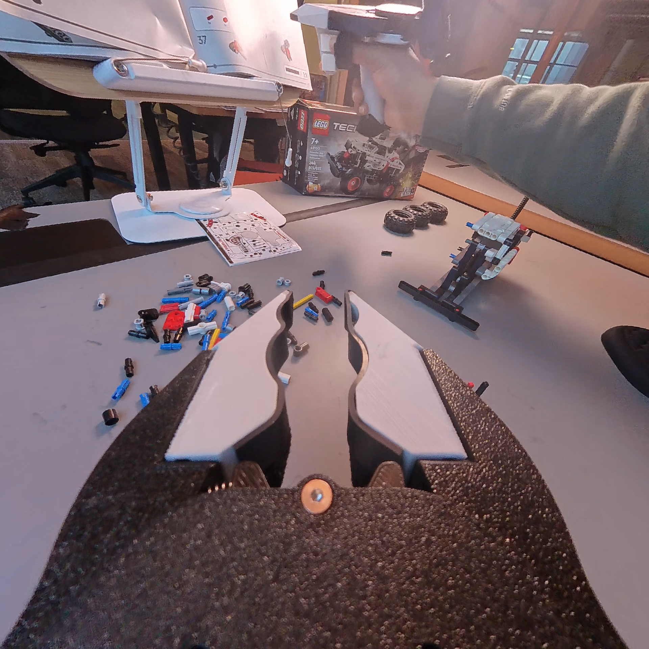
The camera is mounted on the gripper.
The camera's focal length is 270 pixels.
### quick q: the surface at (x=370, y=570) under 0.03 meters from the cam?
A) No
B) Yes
A

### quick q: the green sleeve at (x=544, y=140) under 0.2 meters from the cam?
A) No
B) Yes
A

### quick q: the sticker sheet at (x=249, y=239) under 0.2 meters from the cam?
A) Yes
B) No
B

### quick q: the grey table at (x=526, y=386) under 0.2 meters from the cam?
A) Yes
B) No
B

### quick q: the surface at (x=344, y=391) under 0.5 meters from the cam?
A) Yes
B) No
A

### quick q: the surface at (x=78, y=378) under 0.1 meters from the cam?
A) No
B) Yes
A

